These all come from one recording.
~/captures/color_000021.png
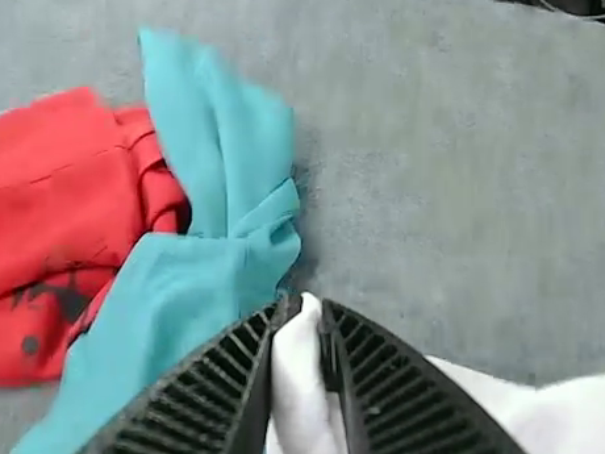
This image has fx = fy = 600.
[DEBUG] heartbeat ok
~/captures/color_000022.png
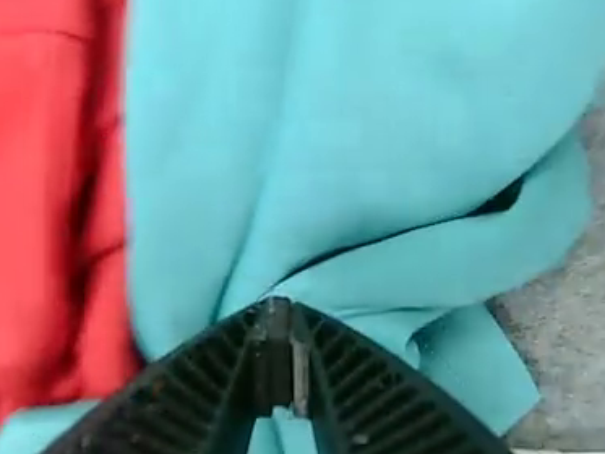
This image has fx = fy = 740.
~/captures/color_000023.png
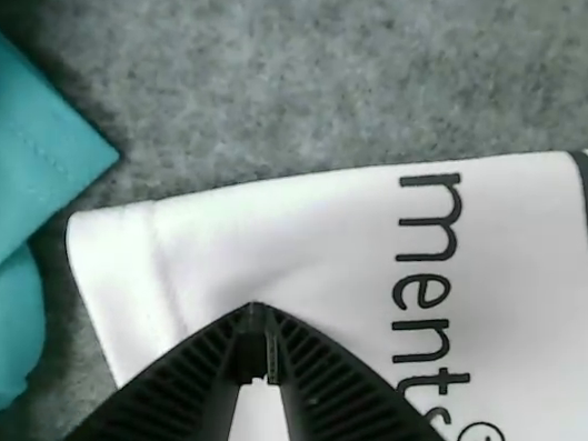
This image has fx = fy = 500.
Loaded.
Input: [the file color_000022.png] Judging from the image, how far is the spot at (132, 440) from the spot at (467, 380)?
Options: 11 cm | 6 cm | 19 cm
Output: 11 cm
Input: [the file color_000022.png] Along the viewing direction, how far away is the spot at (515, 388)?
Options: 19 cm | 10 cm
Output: 19 cm
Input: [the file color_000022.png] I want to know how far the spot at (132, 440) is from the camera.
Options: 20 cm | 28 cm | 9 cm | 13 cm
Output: 9 cm
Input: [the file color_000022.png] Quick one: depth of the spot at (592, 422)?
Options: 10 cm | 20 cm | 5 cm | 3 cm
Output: 20 cm
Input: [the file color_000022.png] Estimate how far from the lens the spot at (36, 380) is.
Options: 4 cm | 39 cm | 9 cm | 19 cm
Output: 19 cm
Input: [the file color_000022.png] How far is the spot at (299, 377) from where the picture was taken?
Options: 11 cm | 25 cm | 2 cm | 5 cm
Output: 11 cm
